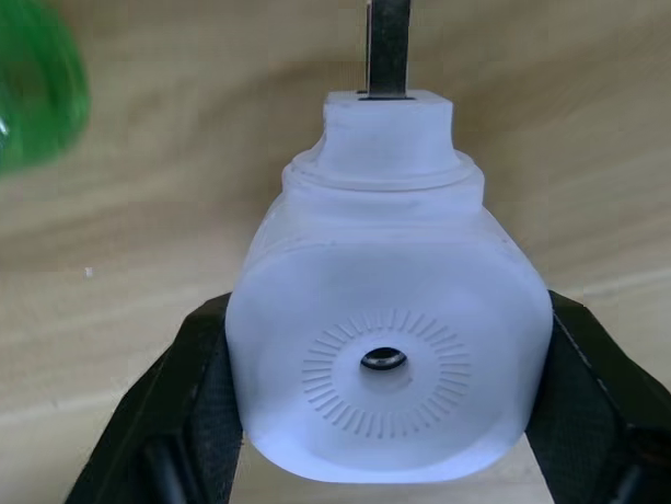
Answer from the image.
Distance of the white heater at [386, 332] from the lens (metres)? 0.073 m.
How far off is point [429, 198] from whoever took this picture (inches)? 2.7 in.
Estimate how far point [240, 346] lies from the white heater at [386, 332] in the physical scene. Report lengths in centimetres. 2.6 cm.
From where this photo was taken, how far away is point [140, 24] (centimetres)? 9.3 cm.
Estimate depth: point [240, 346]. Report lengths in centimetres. 7.5 cm.
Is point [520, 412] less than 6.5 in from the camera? Yes.
